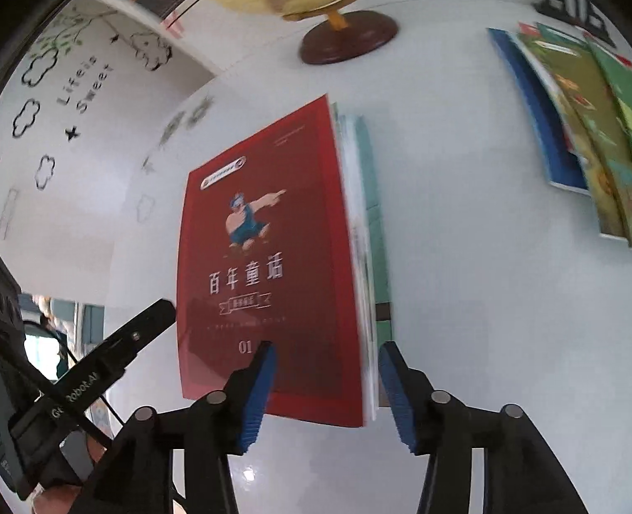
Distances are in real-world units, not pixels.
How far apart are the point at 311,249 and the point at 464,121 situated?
15.3 cm

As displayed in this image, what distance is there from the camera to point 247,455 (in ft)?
0.56

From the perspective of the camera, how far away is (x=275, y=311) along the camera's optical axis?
0.15m

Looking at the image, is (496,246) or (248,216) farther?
(248,216)

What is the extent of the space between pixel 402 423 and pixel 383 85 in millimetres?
257

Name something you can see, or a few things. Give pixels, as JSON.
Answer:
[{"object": "wall", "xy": [90, 87]}]

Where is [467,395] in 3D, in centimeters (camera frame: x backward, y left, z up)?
(-11.3, -8.7, -7.7)

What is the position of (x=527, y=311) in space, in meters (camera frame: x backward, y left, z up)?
(-0.108, -0.121, -0.028)

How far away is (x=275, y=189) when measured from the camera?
0.17m

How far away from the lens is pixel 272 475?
0.504 ft

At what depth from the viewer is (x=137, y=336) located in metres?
0.12

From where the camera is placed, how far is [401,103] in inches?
7.23

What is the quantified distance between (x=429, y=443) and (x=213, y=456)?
0.06 metres

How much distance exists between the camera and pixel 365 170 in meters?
0.18

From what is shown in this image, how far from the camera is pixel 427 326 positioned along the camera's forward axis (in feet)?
0.45

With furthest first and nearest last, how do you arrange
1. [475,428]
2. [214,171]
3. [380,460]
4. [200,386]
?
[214,171] → [200,386] → [380,460] → [475,428]

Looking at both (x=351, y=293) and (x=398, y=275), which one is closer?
(x=351, y=293)

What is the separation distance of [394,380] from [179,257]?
209 mm
